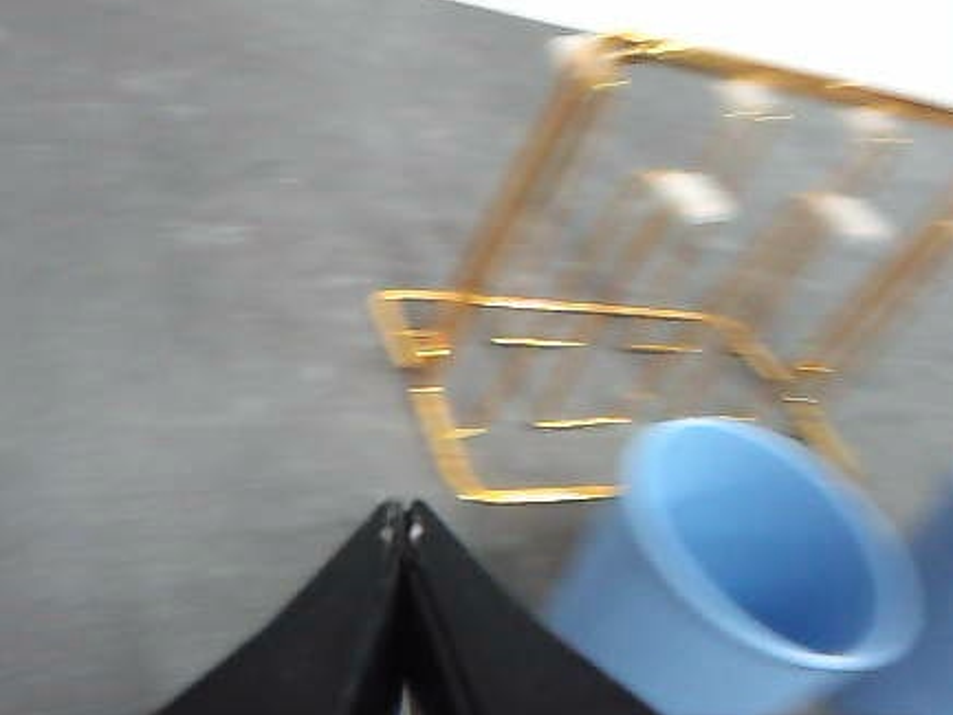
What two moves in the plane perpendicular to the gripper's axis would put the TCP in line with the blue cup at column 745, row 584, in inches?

In the gripper's own frame, pointing the fingers straight at the blue cup at column 745, row 584 calls for a shift of 4.4 inches to the right and 4.7 inches down.

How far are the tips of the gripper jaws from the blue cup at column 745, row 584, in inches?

The blue cup at column 745, row 584 sits 9.0 inches from the gripper's fingertips.

